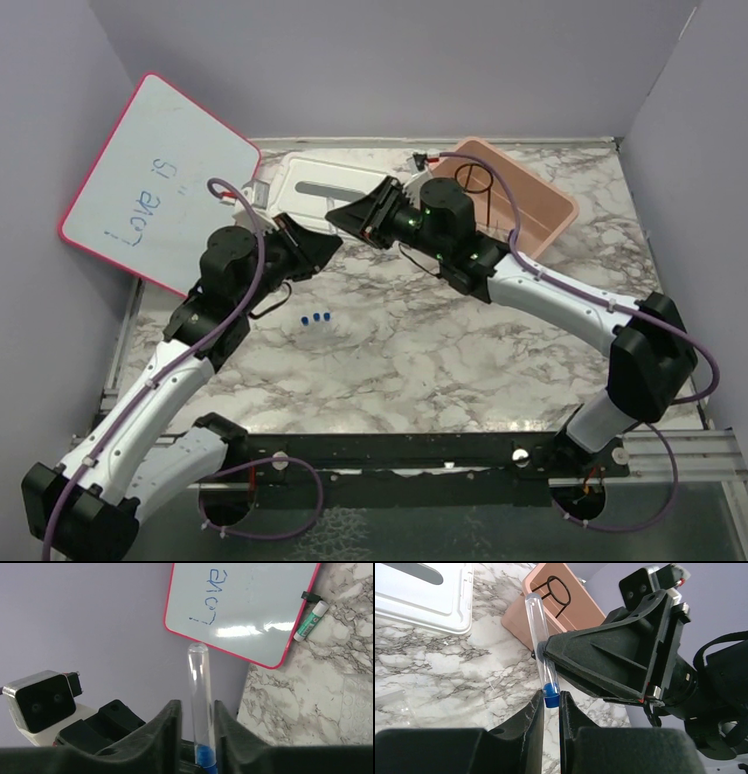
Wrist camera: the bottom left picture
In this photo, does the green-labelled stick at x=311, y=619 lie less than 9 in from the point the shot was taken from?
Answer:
No
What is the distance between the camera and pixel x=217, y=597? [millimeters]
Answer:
511 mm
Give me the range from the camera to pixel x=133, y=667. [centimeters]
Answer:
61.5 cm
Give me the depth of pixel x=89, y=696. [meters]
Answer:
0.611 m
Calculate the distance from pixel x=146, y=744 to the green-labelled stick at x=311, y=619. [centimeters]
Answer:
42.4 cm
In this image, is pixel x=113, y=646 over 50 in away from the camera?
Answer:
No
